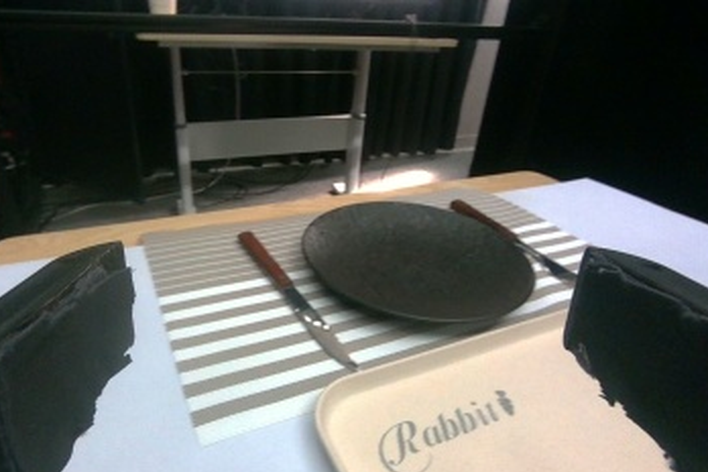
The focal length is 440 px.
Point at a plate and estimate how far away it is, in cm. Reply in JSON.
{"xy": [416, 261], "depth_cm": 41.9}
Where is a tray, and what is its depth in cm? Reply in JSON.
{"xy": [479, 414], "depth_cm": 27.3}
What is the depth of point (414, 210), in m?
0.489
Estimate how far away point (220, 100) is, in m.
1.941
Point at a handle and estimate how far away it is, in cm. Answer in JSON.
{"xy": [249, 239], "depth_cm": 43.8}
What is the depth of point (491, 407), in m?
0.278
